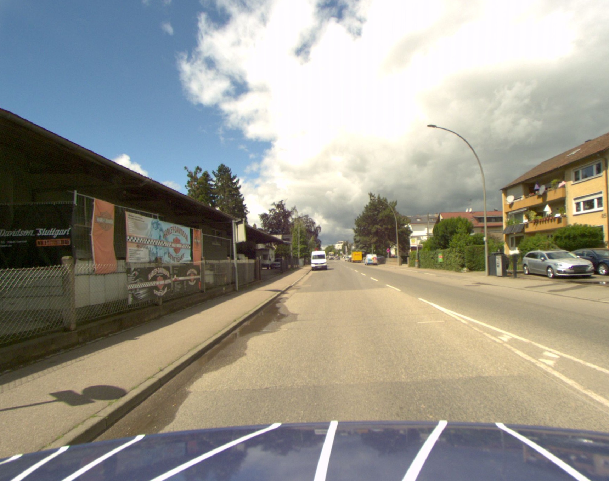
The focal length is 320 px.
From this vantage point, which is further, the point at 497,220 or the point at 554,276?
the point at 497,220

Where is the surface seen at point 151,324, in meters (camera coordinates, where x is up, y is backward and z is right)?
(-2.07, -8.14, -3.67)

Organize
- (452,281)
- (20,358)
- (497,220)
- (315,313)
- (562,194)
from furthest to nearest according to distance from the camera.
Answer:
(497,220) > (562,194) > (452,281) > (315,313) > (20,358)

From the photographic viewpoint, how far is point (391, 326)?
739 cm

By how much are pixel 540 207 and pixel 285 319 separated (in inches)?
1425

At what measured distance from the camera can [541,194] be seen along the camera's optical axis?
30.5 metres

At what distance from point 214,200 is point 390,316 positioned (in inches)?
2530

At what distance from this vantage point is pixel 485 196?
1977 centimetres

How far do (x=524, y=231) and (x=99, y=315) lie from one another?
38788 millimetres

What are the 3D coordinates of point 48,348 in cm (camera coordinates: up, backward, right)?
(-170, -536, -395)

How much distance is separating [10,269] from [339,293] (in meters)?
10.8

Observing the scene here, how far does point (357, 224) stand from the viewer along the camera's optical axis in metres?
57.2

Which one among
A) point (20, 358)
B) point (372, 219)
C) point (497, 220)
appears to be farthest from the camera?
point (497, 220)

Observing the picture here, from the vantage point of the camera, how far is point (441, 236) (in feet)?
91.0

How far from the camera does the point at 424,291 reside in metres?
14.0

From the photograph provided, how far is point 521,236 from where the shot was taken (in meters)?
36.7

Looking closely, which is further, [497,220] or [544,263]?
[497,220]

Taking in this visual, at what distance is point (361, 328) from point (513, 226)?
36.5 meters

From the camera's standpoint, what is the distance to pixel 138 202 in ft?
47.9

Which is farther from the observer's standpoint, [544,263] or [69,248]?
[544,263]

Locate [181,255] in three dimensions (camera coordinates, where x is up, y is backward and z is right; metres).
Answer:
(-0.59, -12.48, -4.48)

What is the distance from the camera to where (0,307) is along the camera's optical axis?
7.43 metres

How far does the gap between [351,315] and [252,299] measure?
5.41 m
